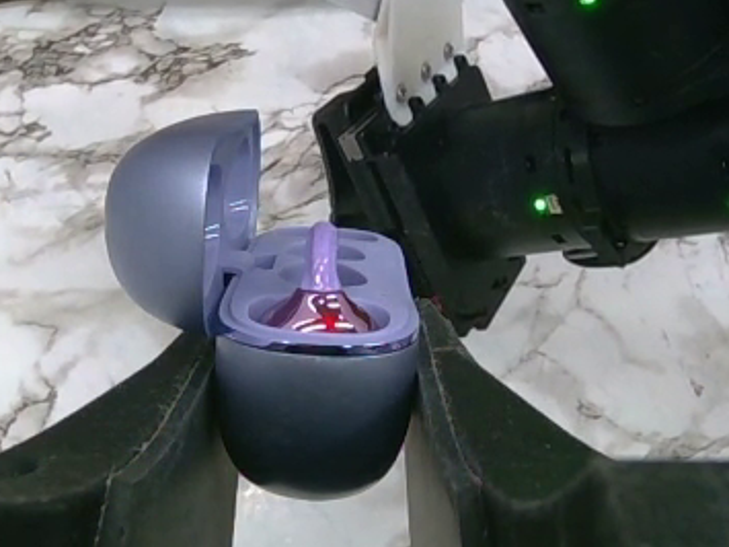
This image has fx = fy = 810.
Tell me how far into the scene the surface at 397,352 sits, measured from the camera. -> Estimated at 10.6 cm.
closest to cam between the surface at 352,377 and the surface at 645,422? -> The surface at 352,377 is nearer the lens.
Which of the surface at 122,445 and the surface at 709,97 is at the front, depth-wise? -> It's the surface at 122,445.
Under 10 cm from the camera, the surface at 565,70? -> no
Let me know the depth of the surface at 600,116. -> The surface at 600,116 sits about 21.9 cm away.
